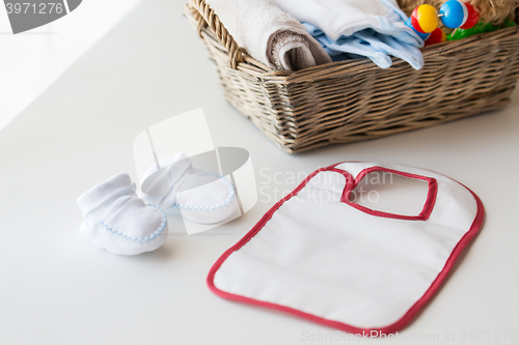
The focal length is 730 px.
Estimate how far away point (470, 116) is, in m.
0.73
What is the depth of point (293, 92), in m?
0.62
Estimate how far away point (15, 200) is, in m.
0.66
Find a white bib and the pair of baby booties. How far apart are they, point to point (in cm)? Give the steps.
White bib: pixel (349, 252), depth: about 56.2 cm
Pair of baby booties: pixel (152, 203), depth: about 61.6 cm
Gap in the image plane: about 16.3 cm
Depth gap = 61.6 - 56.2 = 5.4 cm
Distance = sqrt(gap in the image plane^2 + depth gap^2) = sqrt(16.3^2 + 5.4^2) = 17.2 cm
